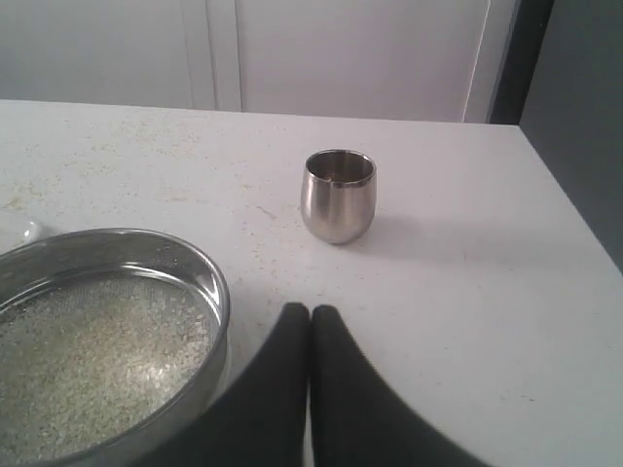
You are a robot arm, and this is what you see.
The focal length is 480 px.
Estimate the camera-relative 3D coordinates of the cup. Units: centimeters. Axes: x right, y down, z forward. (2.5, -1.7, 43.6)
Express the location of the sieve relative to the camera as a 3D vector in centimeters, with the axes being x right, y down, z forward. (-15.8, 8.1, 39.0)
